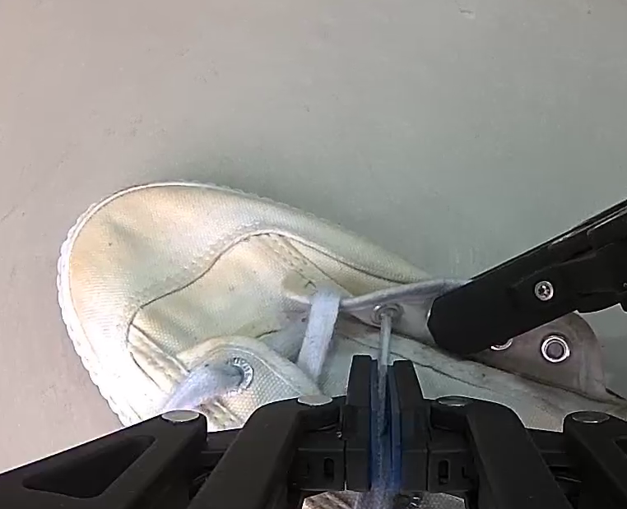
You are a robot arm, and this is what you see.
Prompt: depth from camera for point <626, 158>
1: 15 centimeters
2: 5 centimeters
3: 27 centimeters
4: 8 centimeters
Response: 3

Prompt: What's the camera depth reading for point <374, 16>?
1: 16 centimeters
2: 23 centimeters
3: 32 centimeters
Response: 3

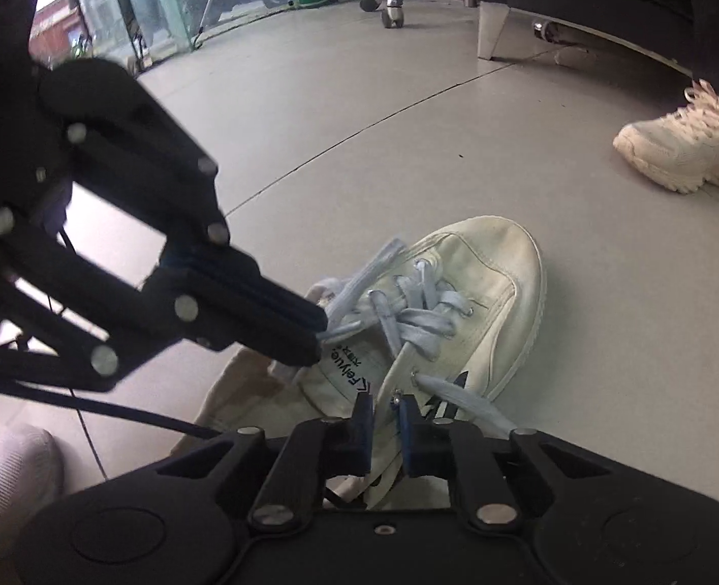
Prompt: depth from camera for point <70, 326>
1: 13 centimeters
2: 8 centimeters
Response: 2

Prompt: What's the camera depth reading for point <237, 179>?
1: 305 centimeters
2: 77 centimeters
3: 154 centimeters
4: 39 centimeters
Response: 4

